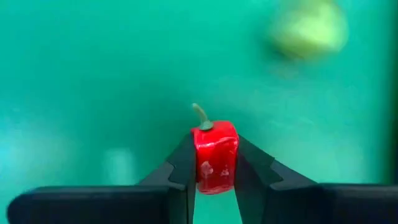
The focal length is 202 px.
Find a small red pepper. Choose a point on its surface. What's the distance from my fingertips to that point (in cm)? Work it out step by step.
Where the fingertips would meet: pixel (218, 147), depth ~ 10.9 cm
Small red pepper: pixel (213, 155), depth ~ 8.6 cm
Ahead = object depth - fingertip depth = 8.6 - 10.9 = -2.3 cm
Right of the fingertips ~ -0.4 cm
Down from the fingertips ~ 0.0 cm
Distance = sqrt(ahead**2 + right**2 + down**2) = sqrt((-2.3)**2 + (-0.4)**2 + 0.0**2) = 2.3 cm
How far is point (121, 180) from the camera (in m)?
0.121
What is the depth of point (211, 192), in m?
0.090
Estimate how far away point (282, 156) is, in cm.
13.6
